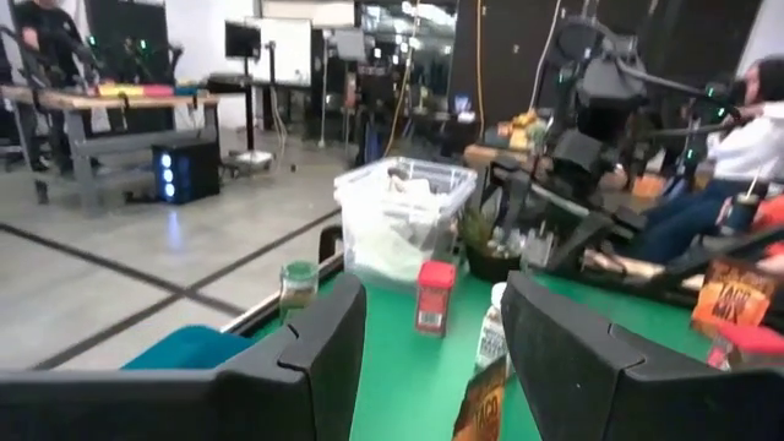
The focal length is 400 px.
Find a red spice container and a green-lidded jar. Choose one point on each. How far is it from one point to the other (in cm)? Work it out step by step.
Red spice container: pixel (436, 271), depth ≈ 56.7 cm
Green-lidded jar: pixel (300, 271), depth ≈ 46.8 cm
Offset across the image ≈ 17.1 cm
Depth offset = 56.7 − 46.8 = 9.9 cm
Total distance = √(offset across the image² + depth offset²) = √(17.1² + 9.9²) = 19.8 cm
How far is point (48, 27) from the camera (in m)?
3.142
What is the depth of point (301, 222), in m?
3.268
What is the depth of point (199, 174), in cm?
364.5
